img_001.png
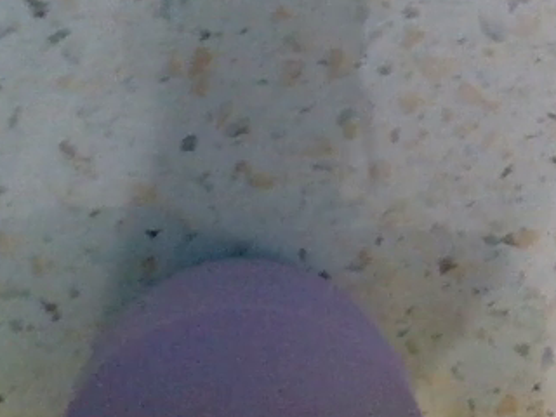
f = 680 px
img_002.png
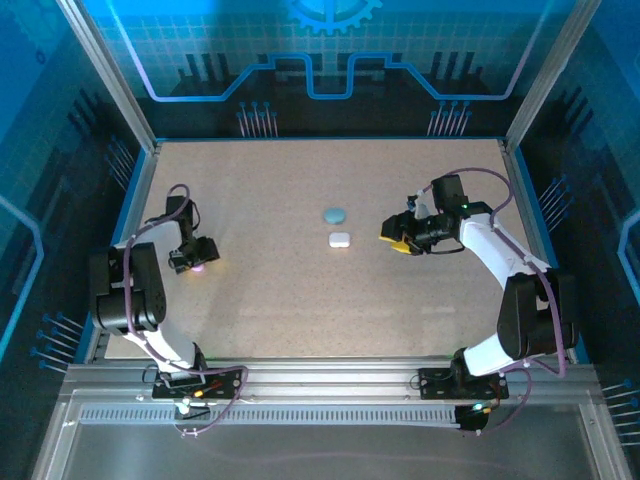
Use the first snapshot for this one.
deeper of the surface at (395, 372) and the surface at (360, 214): the surface at (360, 214)
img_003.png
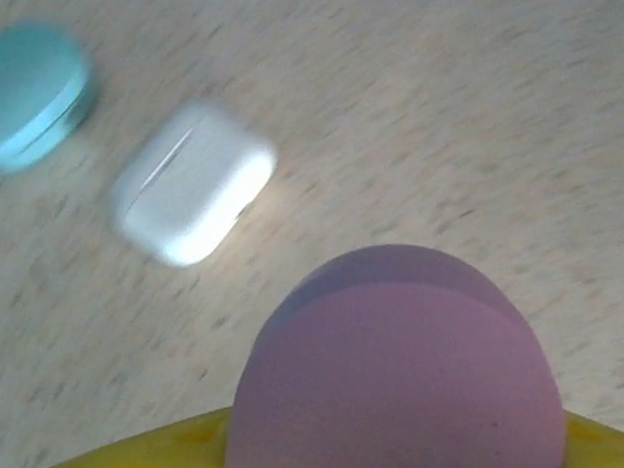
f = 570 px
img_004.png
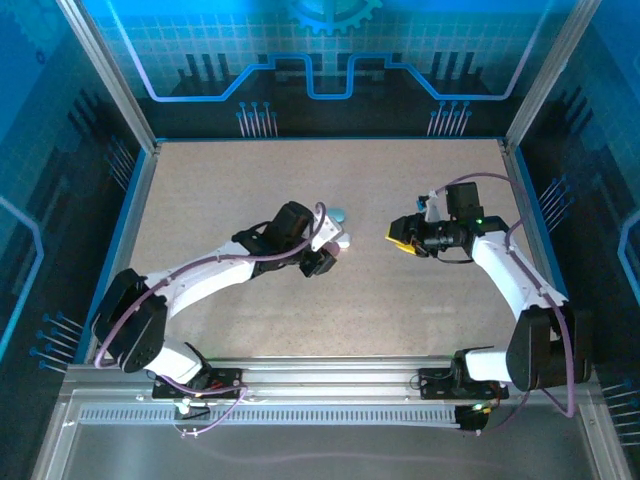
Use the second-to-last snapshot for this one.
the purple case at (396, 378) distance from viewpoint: 2.6 inches
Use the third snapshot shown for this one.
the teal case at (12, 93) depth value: 8.7 inches
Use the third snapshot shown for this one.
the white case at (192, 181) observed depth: 8.4 inches
